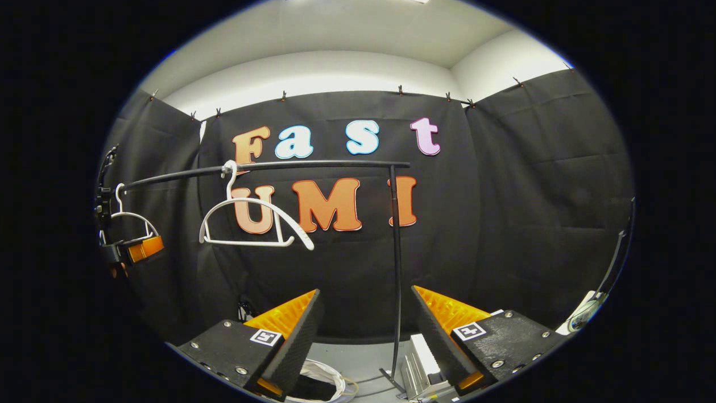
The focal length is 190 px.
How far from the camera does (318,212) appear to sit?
1.02 meters

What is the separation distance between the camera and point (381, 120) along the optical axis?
1.10 meters

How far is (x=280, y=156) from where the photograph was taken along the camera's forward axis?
3.450ft

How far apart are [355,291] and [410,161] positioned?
3.309ft

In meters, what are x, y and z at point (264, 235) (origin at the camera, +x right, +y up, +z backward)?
(-0.595, -0.244, -1.025)

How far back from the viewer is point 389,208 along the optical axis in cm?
105.5

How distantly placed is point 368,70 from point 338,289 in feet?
6.94

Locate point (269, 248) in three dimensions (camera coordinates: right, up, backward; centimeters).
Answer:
(-56.6, -33.7, -102.7)

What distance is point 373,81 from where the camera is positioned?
129.3 cm

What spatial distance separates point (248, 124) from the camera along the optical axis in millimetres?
1049

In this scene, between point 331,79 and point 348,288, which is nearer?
point 348,288

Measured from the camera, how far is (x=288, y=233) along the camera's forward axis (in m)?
1.03

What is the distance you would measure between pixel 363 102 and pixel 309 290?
1512 millimetres

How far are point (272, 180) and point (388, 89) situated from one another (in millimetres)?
1272

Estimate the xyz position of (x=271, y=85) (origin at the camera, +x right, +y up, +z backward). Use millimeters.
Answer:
(-780, 1193, -1159)

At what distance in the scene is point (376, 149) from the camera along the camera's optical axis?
3.541ft

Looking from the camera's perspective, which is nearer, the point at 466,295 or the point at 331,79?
the point at 466,295

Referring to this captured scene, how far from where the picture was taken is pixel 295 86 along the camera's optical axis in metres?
1.20

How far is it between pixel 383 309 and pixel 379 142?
128.2cm

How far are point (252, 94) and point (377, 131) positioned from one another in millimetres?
1175
